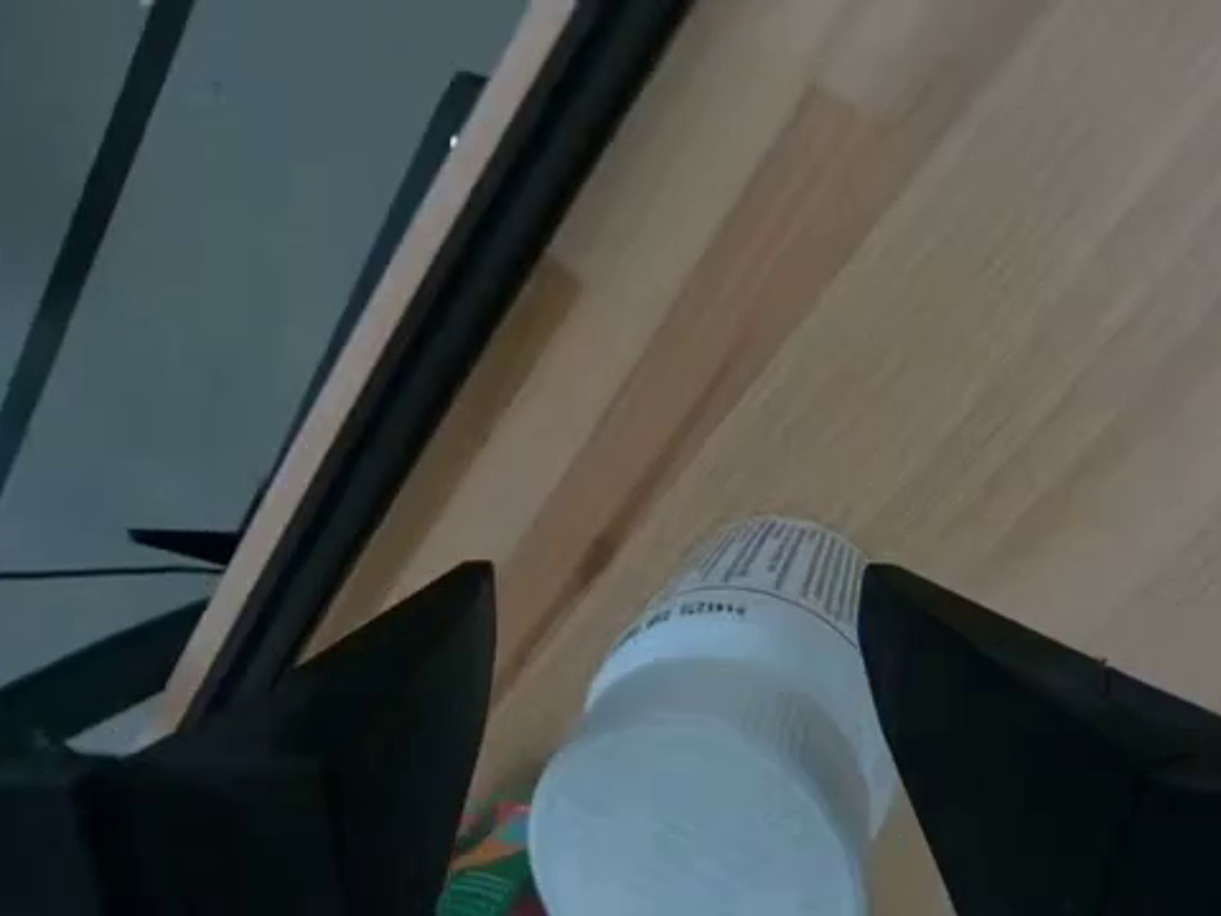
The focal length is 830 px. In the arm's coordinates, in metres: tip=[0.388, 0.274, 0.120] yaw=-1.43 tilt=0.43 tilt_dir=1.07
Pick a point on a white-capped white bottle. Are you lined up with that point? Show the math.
White-capped white bottle: at (718, 762)
Where the gripper would land: (733, 572)
Gap right in the image ≈ 0.006 m
Gap up in the image ≈ -0.016 m
Image right, in the arm's axes = (cos(yaw), sin(yaw)) = (cos(-1.43), sin(-1.43)) = (0.140, -0.990)
Image up, in the arm's axes = (-sin(yaw), cos(yaw)) = (0.990, 0.140)
Move = gap right × image right + gap up × image up = 0.006 × (0.140, -0.990) + (-0.016) × (0.990, 0.140) = (-0.015, -0.008) m
New position = tip + move = (0.388, 0.274) + (-0.015, -0.008) = (0.373, 0.266) m
Distance to move = √((-0.015)² + (-0.008)²) = 0.017 m
Lined up (within 0.02 m)? 0.017 < 0.02, so yes
